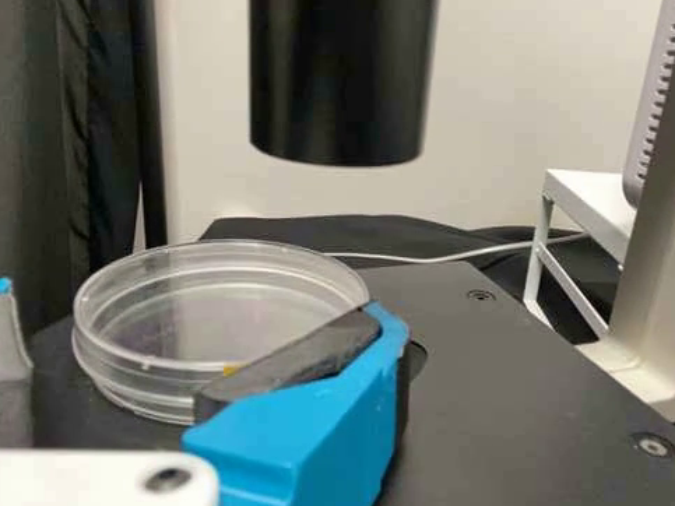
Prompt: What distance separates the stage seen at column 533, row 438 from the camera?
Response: I'd estimate 16.0 centimeters.

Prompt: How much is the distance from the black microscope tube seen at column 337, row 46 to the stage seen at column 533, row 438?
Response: 10.8 centimeters or so.

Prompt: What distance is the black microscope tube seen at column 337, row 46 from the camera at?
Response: Estimated at 12.3 centimeters.

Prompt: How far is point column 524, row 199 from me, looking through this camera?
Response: Roughly 73.7 centimeters from the viewpoint.

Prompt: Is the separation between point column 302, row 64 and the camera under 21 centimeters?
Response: yes

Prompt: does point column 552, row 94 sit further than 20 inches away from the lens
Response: yes

